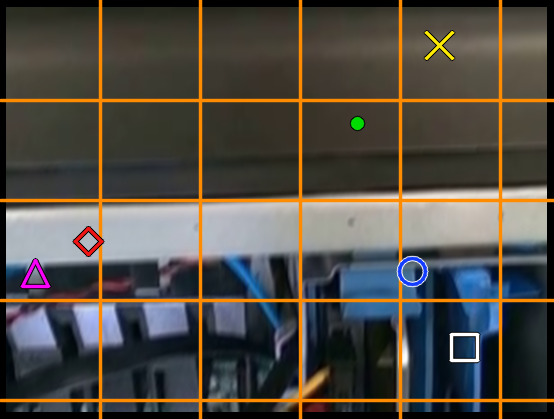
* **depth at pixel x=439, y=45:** 12 cm
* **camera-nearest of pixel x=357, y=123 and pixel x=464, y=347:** Pixel x=357, y=123
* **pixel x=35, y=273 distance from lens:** 20 cm
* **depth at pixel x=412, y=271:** 15 cm
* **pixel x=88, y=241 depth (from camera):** 13 cm
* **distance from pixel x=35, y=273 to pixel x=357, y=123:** 11 cm
